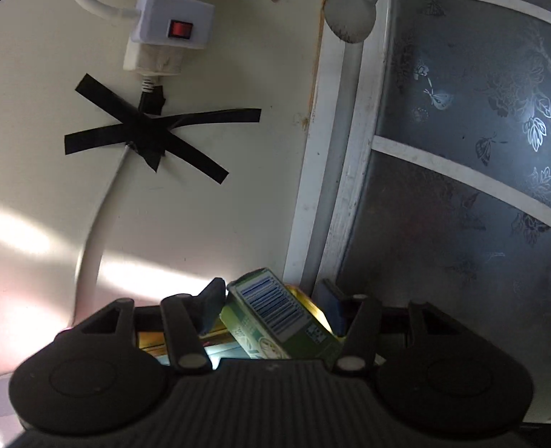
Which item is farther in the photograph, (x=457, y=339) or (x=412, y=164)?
(x=412, y=164)

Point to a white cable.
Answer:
(95, 238)

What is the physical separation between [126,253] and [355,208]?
1.171 feet

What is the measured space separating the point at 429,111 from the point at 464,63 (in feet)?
0.32

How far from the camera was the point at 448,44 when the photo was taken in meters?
0.26

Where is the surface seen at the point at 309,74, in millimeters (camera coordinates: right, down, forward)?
(54, -232, 370)

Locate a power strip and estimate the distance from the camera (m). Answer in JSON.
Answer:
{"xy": [170, 27], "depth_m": 0.152}

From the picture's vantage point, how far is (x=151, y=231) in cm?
29.1

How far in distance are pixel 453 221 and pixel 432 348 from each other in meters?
0.35

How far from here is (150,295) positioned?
1.056ft

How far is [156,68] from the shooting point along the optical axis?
18.9 cm

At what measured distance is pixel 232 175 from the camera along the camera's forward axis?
0.35 metres

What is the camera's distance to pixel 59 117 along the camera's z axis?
168 millimetres

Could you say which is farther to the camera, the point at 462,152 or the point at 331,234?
the point at 331,234

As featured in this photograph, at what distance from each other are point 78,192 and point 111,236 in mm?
64

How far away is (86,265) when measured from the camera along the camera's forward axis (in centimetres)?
24.1

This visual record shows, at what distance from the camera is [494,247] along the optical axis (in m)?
0.29

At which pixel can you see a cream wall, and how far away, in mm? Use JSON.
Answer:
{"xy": [213, 206], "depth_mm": 346}

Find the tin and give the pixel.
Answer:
(314, 307)

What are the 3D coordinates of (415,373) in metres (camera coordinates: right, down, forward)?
(0.034, 0.036, 0.051)

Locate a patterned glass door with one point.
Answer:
(477, 166)

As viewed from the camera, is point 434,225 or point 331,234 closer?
point 434,225
